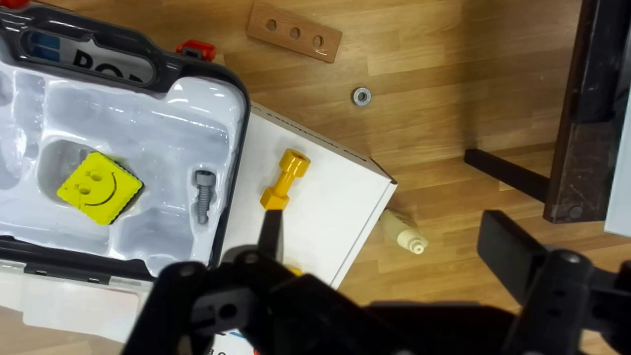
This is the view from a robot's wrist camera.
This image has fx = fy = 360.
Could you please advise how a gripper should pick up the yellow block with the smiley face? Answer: Grip it gently by opposite sides.
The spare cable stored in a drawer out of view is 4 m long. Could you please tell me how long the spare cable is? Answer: 4 m
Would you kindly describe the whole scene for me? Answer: An open case with a pale molded interior sits on the left, next to a white box on a wood-look surface. Various small items are spread around, including a yellow piece, a bolt and a wooden strip with holes. Dark gripper parts fill the bottom of the view.
depth of the white box seen at <325, 217> Answer: approx. 16.5 inches
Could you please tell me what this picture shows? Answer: It shows a view from above of an open case, a white box and assorted small parts on a wood-look surface, with a black gripper in the foreground.
